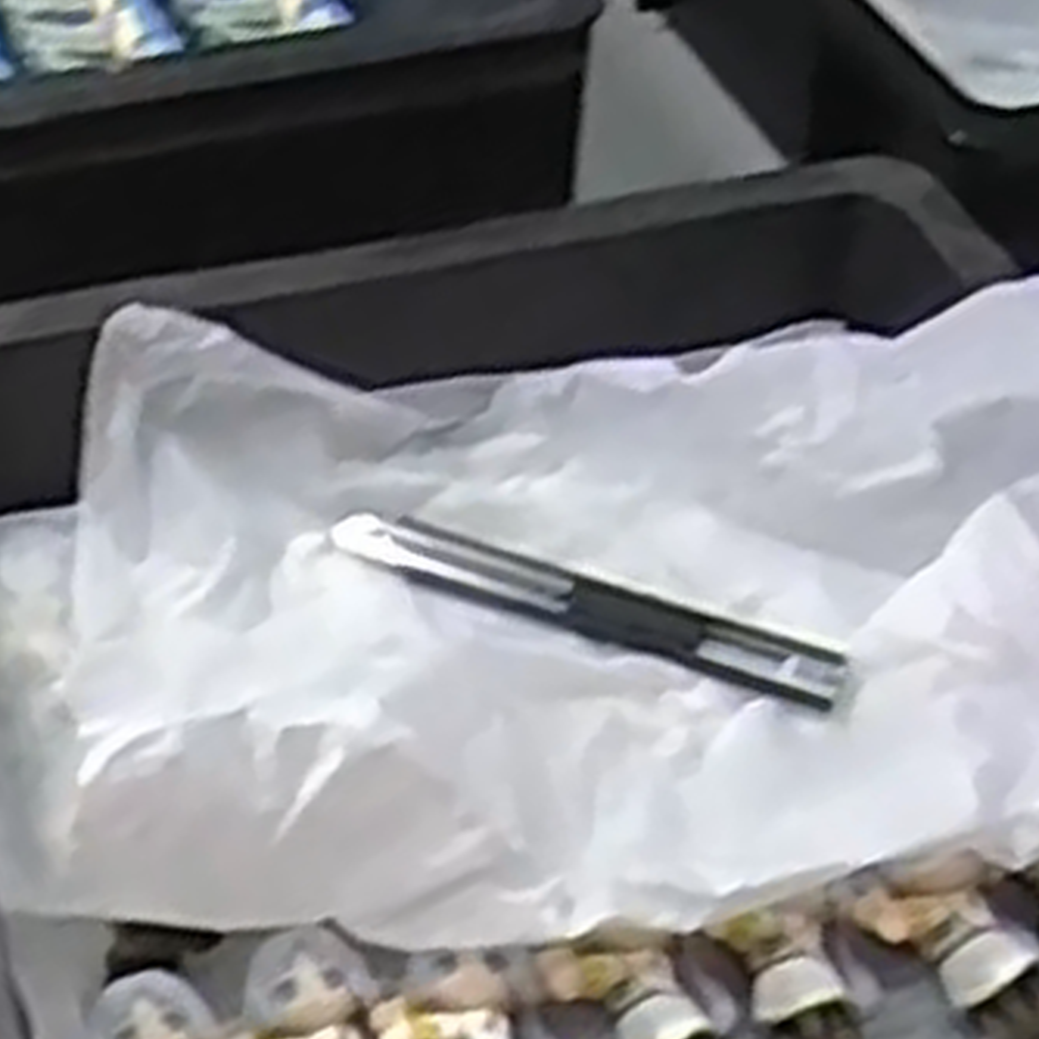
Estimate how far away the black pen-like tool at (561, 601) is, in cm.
53.0
